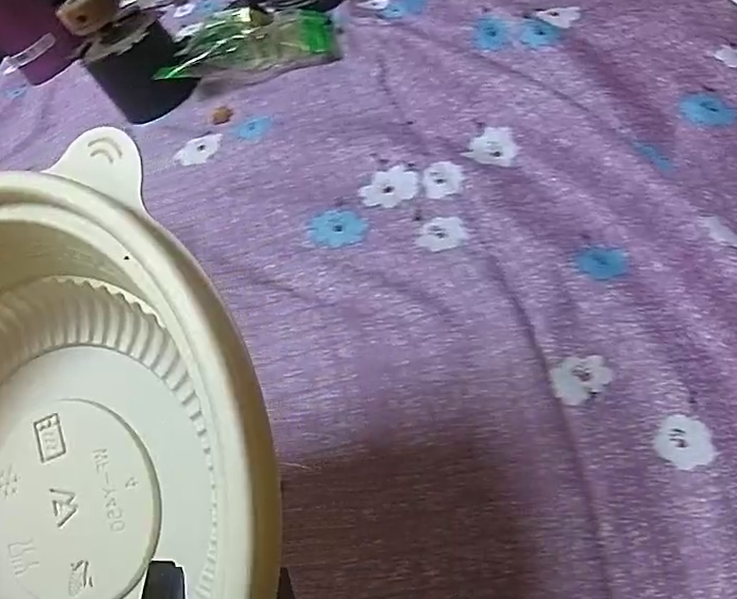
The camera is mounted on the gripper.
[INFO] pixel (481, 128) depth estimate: 11.1 inches
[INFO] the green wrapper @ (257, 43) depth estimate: 14.7 inches
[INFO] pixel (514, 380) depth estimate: 8.2 inches
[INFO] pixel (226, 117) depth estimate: 14.2 inches
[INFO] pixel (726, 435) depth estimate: 6.9 inches
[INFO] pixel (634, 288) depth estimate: 8.5 inches
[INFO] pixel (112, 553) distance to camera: 5.6 inches
